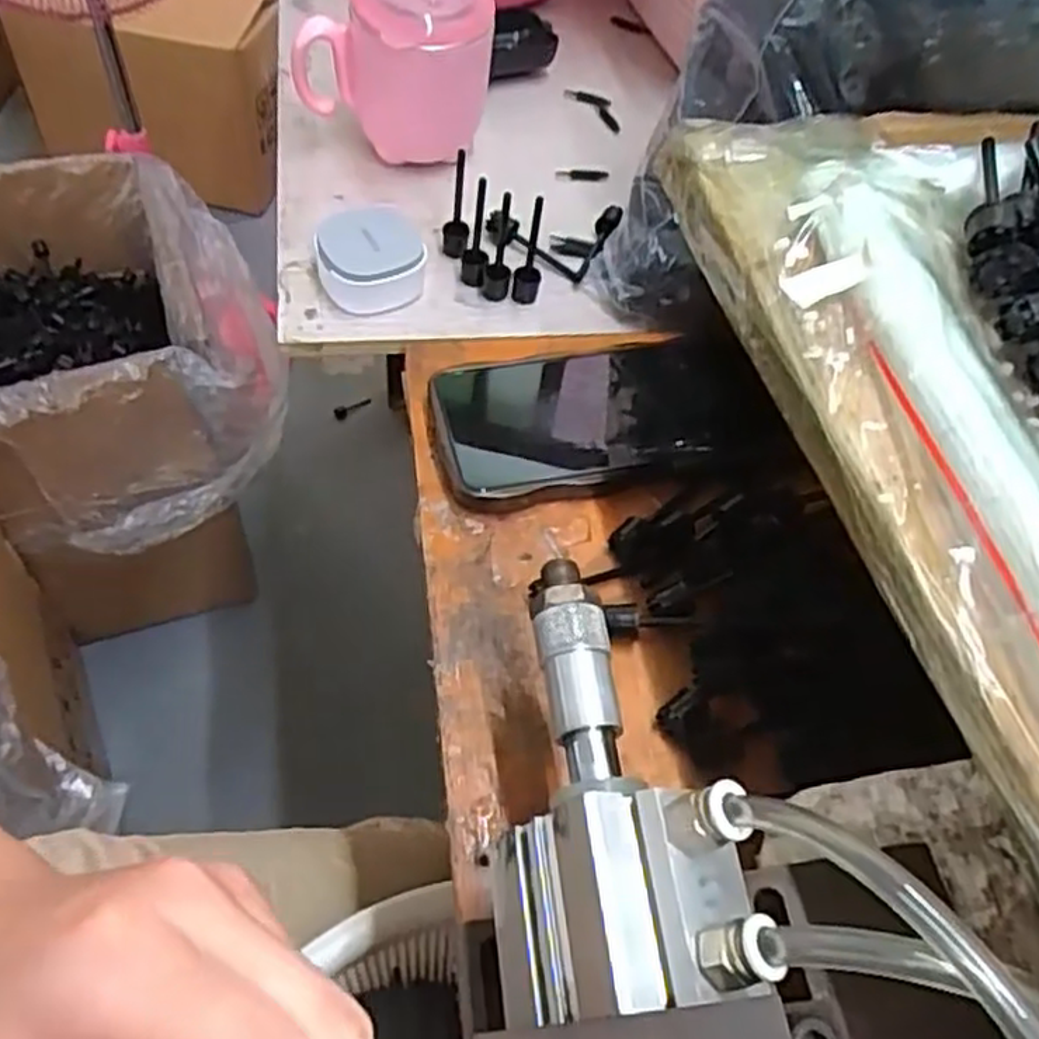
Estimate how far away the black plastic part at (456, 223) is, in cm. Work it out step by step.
Edges: (465, 152), (446, 256)
Actual size ≈ 5.7 cm
Size in pixels = sqrt((465 - 446)^2 + (256 - 152)^2) = 106 px
Focal length ≈ 880 px
Distance = focal length * actual size / size in pixels = 880 * 5.7 / 106 = 47.3 cm
